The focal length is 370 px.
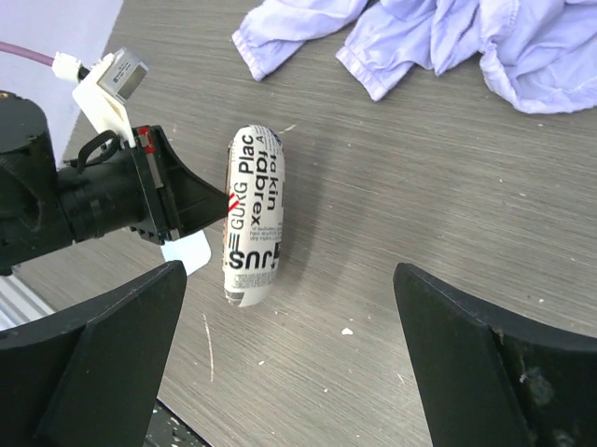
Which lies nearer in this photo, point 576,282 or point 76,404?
point 76,404

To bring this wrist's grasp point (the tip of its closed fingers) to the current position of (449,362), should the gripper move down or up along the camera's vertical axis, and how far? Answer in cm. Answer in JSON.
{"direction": "down", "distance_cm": 1.9}

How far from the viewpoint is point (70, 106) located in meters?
0.654

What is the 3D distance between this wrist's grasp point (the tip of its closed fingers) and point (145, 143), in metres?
0.197

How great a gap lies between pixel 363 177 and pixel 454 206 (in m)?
0.095

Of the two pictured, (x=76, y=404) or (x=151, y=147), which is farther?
(x=151, y=147)

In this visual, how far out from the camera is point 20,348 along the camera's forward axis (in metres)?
0.063

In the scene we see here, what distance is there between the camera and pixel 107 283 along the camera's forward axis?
1.753ft

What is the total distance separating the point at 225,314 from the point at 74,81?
0.280 m

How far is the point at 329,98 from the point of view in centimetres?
41.8

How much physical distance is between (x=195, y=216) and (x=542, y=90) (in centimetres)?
32.7

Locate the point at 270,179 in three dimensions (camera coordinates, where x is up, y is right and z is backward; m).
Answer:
(0.041, -0.020, -0.312)

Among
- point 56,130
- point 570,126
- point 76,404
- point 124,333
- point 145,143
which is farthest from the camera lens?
point 56,130

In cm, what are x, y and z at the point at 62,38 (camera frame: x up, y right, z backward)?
(32.4, -39.6, -62.1)

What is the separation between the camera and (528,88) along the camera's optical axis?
31.4 cm

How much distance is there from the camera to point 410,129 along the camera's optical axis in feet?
1.216

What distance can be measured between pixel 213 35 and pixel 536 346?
56.6 centimetres

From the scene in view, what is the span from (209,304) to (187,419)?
0.138 meters

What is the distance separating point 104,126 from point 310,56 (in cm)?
25.7

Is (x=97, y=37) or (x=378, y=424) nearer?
(x=378, y=424)

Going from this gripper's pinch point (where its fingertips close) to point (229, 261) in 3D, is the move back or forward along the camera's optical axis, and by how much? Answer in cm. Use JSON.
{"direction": "forward", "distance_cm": 16.1}

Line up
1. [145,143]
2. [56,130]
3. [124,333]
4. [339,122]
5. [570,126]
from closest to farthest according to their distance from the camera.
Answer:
[124,333]
[145,143]
[570,126]
[339,122]
[56,130]

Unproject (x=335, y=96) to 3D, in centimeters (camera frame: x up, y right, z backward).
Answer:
(15.0, 4.8, -41.6)

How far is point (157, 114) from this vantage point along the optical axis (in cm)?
54.6

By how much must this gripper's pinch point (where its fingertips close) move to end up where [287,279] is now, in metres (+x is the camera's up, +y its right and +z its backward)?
(-0.040, -0.004, -0.256)

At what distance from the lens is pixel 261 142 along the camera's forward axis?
1.016 ft

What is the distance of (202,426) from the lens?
0.423 metres
